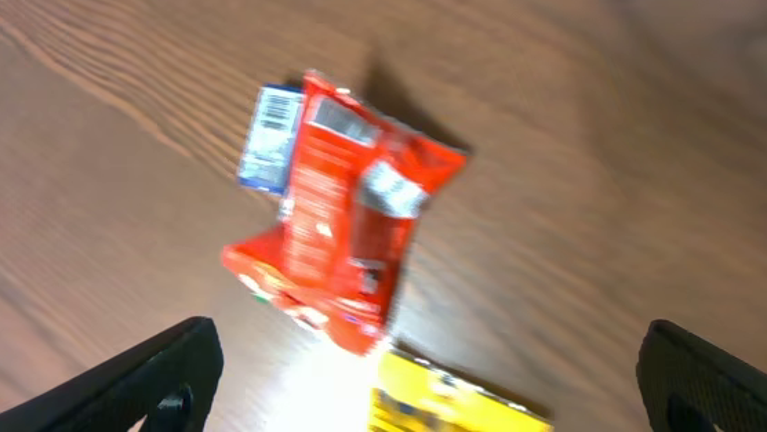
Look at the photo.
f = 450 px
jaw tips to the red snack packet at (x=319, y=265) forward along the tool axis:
15.3 cm
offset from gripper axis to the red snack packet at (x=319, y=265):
left: 6.5 cm and down: 9.3 cm
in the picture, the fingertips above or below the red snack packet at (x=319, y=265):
below
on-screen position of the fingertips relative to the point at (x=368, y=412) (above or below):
above
